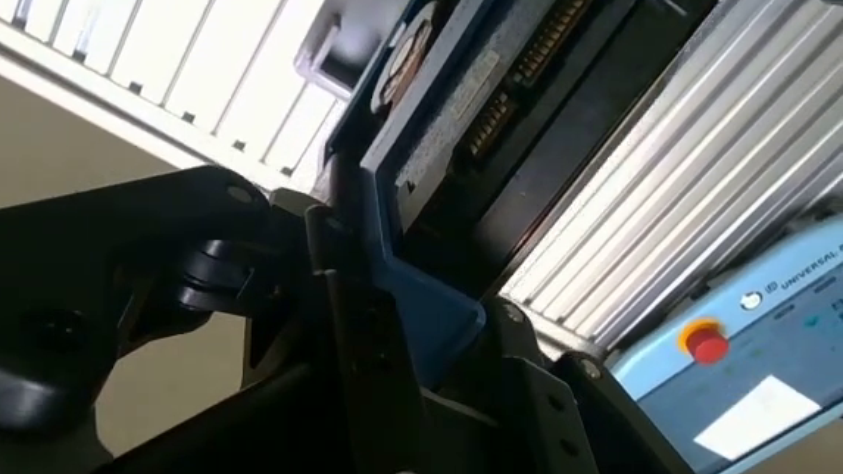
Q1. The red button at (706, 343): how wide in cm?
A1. Probably around 2.8 cm.

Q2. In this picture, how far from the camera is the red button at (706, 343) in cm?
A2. Depth: 46.6 cm.

